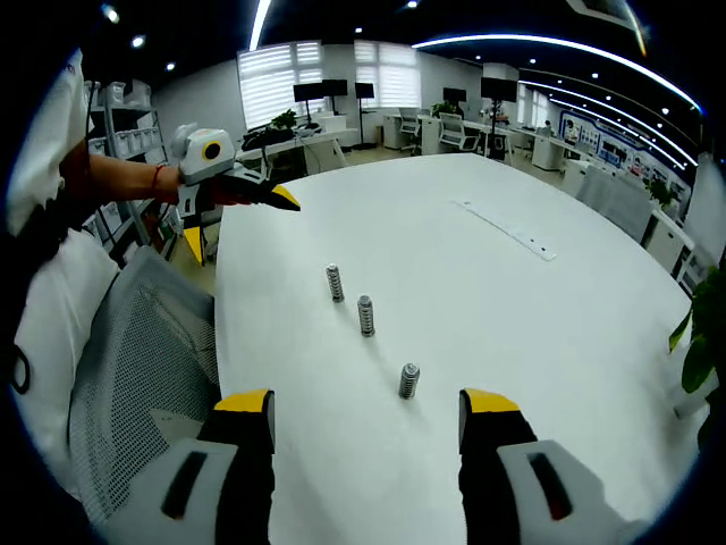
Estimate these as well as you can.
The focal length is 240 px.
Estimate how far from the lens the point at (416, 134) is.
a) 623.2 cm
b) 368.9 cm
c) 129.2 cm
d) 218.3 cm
b) 368.9 cm
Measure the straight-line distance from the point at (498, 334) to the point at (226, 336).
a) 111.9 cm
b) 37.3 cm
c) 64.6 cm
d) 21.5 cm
b) 37.3 cm
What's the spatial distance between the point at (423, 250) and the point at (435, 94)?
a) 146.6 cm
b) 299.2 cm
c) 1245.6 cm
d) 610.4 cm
d) 610.4 cm
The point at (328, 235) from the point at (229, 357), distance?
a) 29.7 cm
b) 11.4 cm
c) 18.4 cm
a) 29.7 cm
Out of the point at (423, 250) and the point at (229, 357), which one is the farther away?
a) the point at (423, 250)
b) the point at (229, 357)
a) the point at (423, 250)
